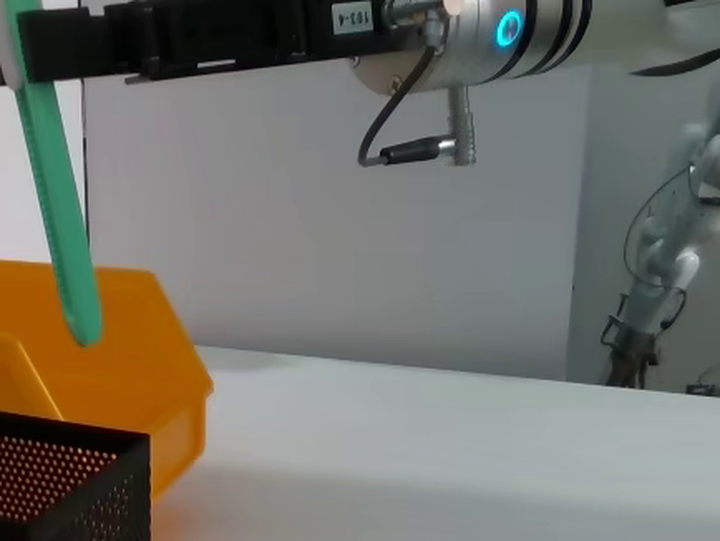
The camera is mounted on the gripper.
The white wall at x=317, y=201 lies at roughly 81.8 centimetres from the camera.
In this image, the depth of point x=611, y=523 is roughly 53.0 centimetres.
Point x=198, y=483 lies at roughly 55.6 centimetres from the camera.
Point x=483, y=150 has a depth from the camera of 79.3 centimetres.
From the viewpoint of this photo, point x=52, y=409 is 40.1 centimetres away.
